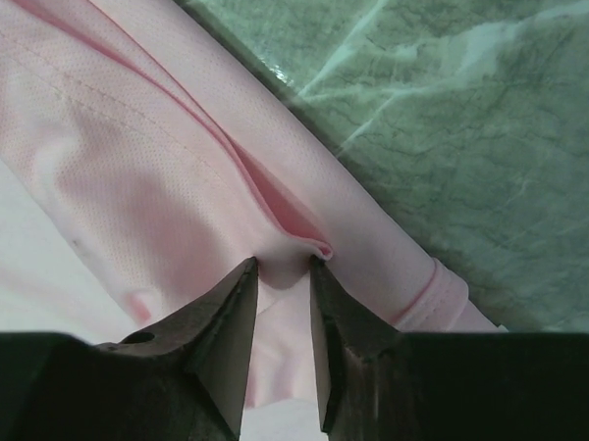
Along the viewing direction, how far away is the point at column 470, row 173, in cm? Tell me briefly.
It's about 11.6 cm away.
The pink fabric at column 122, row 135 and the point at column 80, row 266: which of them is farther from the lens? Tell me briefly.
I think the point at column 80, row 266.
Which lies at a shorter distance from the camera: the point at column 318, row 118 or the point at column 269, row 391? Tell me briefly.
The point at column 318, row 118, it seems.
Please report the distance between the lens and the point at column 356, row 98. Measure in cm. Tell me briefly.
11.3 cm.
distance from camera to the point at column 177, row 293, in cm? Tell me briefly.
Estimated at 15.0 cm.
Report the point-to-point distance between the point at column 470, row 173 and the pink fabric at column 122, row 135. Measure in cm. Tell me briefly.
I get 11.4 cm.
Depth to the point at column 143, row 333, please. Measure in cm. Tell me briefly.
It's about 7.8 cm away.
